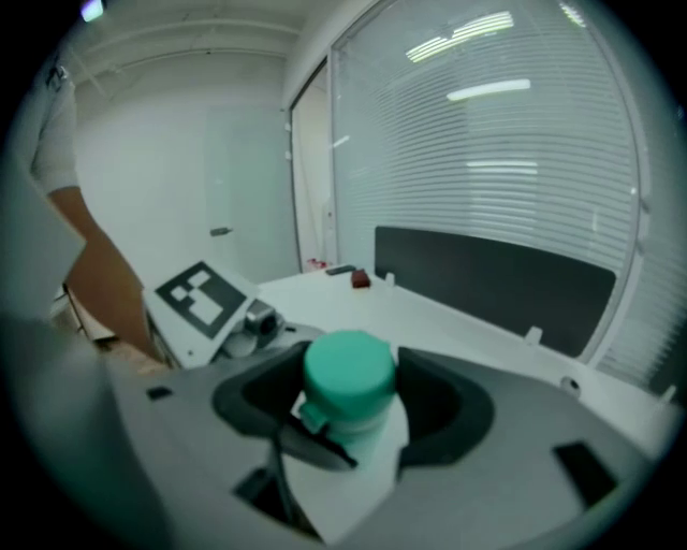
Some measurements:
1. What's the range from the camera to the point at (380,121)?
56.0cm
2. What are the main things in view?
A gripper, a teal-topped object, a white table, a dark divider panel, a glass wall with blinds, a door, a plate with a marker and a person's arm.
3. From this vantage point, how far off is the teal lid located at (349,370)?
8.0cm
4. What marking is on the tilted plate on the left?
It has a black square with a blocky white pattern inside it.
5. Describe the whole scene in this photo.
A gripper with dark jaws is around an object with a rounded teal top, above a white table in a bright office-like room. A dark panel stands along the table's edge in front of a glass wall with blinds. On the left, a person's arm is visible near a tilted plate with a black and white marker.
